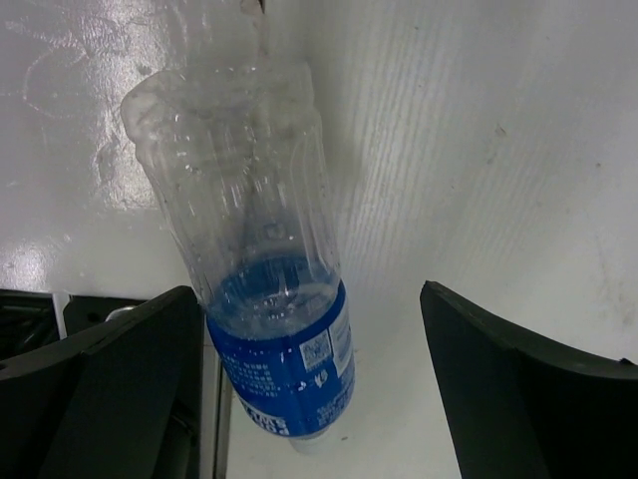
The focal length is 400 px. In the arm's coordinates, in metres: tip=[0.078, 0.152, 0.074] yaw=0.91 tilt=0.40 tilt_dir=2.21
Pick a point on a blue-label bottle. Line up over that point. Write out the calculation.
Blue-label bottle: at (274, 310)
Spot straight below the gripper: (298, 228)
Error right in the image ≈ -0.014 m
Error up in the image ≈ -0.017 m
Image right, in the arm's axes = (cos(yaw), sin(yaw)) = (cos(0.91), sin(0.91)) = (0.614, 0.790)
Image up, in the arm's axes = (-sin(yaw), cos(yaw)) = (-0.790, 0.614)
Move = error right * image right + error up * image up = -0.014 * (0.614, 0.790) + (-0.017) * (-0.790, 0.614) = (0.005, -0.021) m
Target = tip + move = (0.078, 0.152) + (0.005, -0.021) = (0.083, 0.131) m
Length of the move = sqrt(0.005^2 + (-0.021)^2) = 0.022 m
Lined up before moving (within 0.02 m)? 0.022 >= 0.02, so no
